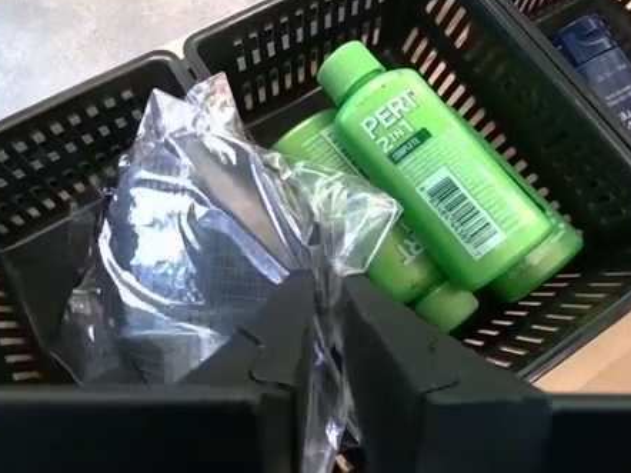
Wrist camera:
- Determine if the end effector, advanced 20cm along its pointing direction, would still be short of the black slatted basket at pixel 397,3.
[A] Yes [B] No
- B
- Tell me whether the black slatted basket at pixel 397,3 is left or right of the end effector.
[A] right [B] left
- A
